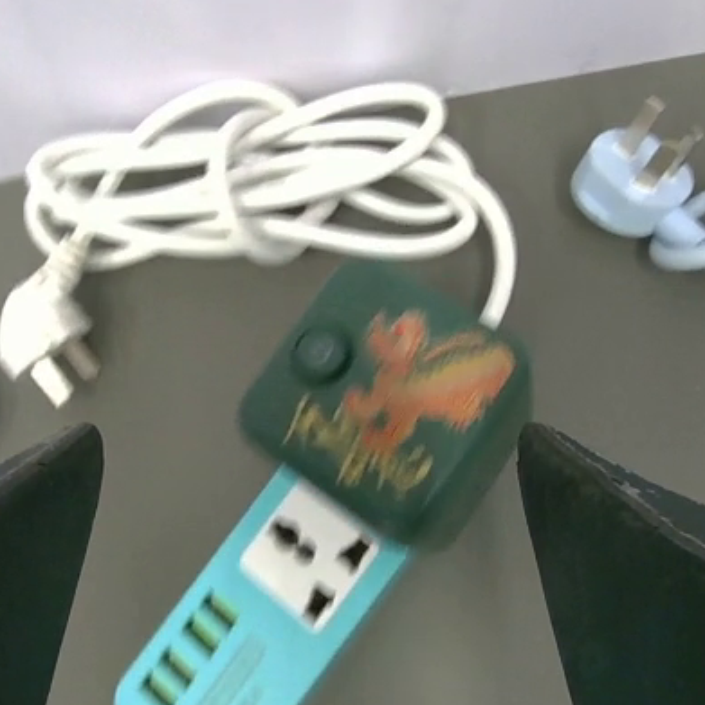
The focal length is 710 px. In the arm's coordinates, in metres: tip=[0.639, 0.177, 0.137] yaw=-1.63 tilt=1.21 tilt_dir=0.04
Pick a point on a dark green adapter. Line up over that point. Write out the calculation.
Dark green adapter: at (392, 399)
Going straight down, the gripper lands at: (327, 451)
Gap right in the picture ≈ 0.015 m
Gap up in the picture ≈ 0.012 m
Picture right, in the arm's axes = (cos(yaw), sin(yaw)) = (cos(-1.63), sin(-1.63)) = (-0.059, -0.998)
Picture up, in the arm's axes = (-sin(yaw), cos(yaw)) = (0.998, -0.059)
Move = gap right × picture right + gap up × picture up = 0.015 × (-0.059, -0.998) + 0.012 × (0.998, -0.059) = (0.011, -0.016) m
Target = tip + move = (0.639, 0.177) + (0.011, -0.016) = (0.650, 0.161) m
Length of the move = √(0.011² + (-0.016)²) = 0.019 m
Already lined up (within 0.02 m)? 0.019 < 0.02, so yes
